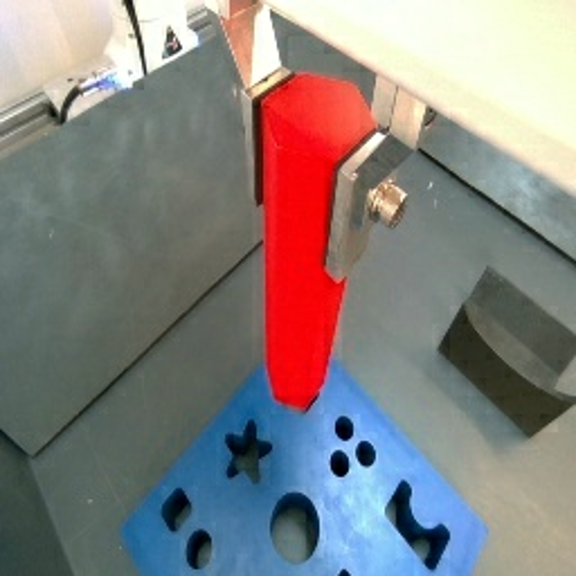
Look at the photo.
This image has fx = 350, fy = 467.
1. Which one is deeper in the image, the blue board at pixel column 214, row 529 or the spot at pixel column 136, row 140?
spot at pixel column 136, row 140
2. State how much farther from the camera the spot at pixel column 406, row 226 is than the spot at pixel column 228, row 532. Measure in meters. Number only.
0.229
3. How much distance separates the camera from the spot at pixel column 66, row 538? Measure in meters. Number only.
0.345
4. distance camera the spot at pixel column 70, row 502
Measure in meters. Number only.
0.358
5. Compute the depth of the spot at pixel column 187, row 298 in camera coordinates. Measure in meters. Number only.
0.457
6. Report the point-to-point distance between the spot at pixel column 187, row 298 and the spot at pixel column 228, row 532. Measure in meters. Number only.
0.228
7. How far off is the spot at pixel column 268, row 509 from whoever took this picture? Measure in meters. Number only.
0.311
